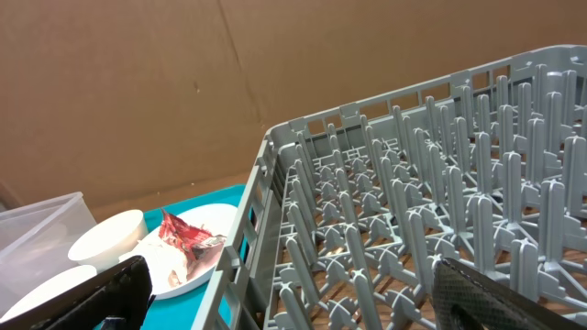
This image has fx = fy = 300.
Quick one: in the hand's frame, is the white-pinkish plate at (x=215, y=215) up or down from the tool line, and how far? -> down 21.2 cm
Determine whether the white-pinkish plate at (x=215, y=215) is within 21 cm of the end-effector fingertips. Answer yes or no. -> no
